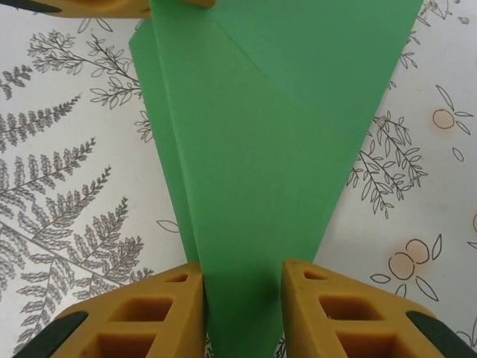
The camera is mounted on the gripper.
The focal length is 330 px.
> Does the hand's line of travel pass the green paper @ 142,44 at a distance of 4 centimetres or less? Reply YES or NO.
NO
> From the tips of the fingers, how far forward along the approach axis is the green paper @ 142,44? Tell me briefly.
6.3 centimetres ahead.
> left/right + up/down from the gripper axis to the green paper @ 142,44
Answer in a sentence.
Move the gripper 4.0 centimetres to the left and 5.7 centimetres up.
